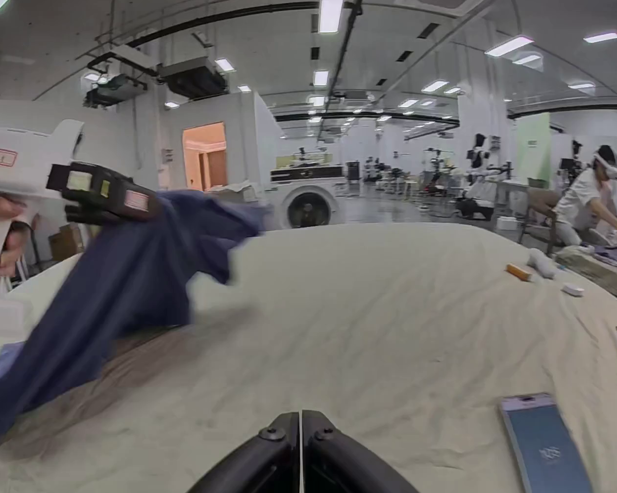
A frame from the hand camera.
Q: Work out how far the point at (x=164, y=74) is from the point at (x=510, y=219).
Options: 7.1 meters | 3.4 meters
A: 7.1 meters
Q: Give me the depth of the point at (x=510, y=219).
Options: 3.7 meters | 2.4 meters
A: 3.7 meters
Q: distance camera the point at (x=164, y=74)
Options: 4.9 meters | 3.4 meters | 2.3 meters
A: 4.9 meters
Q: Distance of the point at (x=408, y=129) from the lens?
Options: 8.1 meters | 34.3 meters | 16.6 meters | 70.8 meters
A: 8.1 meters
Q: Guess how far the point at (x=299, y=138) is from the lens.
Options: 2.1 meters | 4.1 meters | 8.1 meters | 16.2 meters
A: 8.1 meters
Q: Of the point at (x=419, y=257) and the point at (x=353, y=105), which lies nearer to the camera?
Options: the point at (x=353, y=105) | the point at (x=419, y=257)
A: the point at (x=419, y=257)
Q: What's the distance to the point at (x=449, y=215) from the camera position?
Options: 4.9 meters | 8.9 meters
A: 4.9 meters
